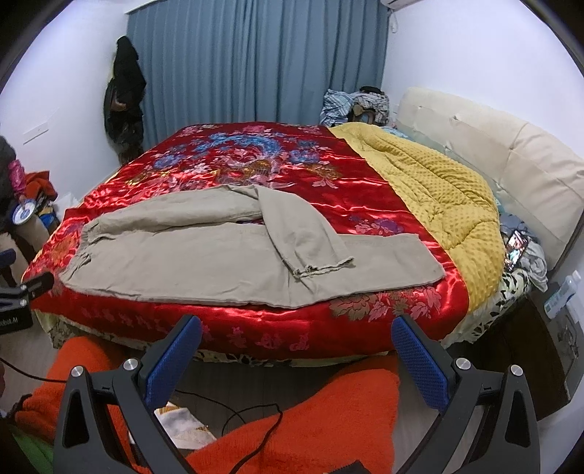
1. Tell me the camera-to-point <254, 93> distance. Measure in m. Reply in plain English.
The depth is 1.98 m.
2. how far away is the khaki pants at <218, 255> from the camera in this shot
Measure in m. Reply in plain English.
I'd estimate 0.44 m.
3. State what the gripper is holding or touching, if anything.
The gripper is not holding or touching anything.
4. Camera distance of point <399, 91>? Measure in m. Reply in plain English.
Roughly 1.61 m from the viewpoint.
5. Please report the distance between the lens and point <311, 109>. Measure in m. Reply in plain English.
Somewhere near 2.07 m.
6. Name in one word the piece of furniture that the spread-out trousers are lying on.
Bed
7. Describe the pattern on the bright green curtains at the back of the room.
The curtains at the back are not bright green but a plain greyish blue.
